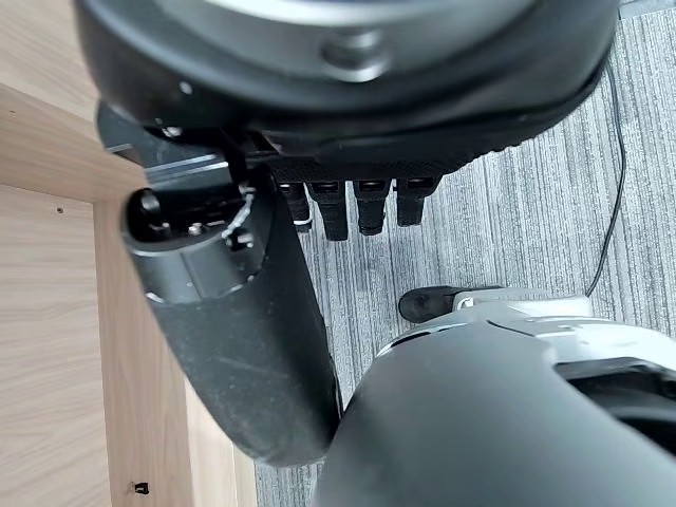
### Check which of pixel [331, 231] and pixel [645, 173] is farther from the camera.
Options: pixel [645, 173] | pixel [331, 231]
pixel [645, 173]

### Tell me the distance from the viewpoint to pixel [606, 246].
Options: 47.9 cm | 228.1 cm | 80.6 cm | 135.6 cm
47.9 cm

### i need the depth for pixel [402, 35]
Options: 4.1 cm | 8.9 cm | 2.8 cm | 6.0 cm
4.1 cm

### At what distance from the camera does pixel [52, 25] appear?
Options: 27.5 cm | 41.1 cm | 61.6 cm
27.5 cm

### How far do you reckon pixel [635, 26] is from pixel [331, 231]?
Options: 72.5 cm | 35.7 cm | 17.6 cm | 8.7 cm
72.5 cm

